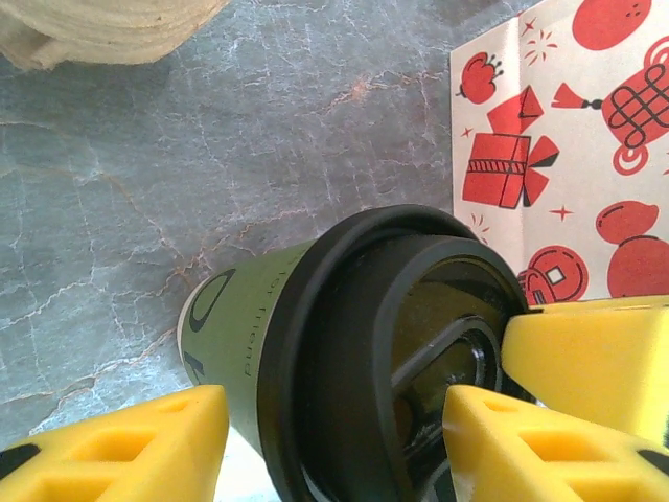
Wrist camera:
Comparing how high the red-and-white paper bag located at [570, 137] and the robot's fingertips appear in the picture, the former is higher.
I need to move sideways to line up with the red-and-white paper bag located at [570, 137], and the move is 131 mm right.
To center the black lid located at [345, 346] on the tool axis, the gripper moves 2 mm right and 19 mm up.
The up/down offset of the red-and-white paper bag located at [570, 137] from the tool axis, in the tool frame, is 30 mm up.
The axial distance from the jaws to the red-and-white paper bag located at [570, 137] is 167 mm.
